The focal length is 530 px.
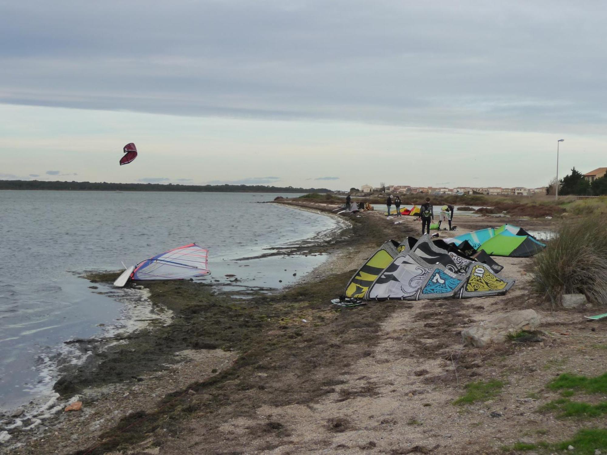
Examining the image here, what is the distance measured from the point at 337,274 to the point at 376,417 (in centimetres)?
1214

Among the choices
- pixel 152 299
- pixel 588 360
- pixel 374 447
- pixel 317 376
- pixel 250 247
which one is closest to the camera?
pixel 374 447

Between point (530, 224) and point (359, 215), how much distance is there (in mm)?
24454

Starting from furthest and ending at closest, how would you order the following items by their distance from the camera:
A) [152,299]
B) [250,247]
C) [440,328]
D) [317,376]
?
[250,247], [152,299], [440,328], [317,376]

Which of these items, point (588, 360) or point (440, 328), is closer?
point (588, 360)

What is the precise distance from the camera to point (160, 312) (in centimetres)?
1348

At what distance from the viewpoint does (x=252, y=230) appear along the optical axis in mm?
45000

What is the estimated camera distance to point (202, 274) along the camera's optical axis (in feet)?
63.3

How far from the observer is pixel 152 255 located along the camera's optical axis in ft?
85.7

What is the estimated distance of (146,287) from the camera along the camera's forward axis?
17062 mm

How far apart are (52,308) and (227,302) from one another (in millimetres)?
4686

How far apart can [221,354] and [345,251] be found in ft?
54.5

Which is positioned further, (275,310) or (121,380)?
(275,310)

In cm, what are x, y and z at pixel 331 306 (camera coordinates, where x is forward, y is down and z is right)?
(1275, 189, 68)

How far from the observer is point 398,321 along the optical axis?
10023 millimetres

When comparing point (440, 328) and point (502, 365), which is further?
point (440, 328)

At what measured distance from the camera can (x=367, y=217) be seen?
1998 inches

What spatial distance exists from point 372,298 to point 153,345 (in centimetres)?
498

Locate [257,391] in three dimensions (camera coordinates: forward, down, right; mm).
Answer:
(7340, 2259, -634)

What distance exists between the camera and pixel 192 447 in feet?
18.8

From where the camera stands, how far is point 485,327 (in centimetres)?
757

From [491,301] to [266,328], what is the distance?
182 inches

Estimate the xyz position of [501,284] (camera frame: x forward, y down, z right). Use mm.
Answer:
(11117, 1189, 4139)
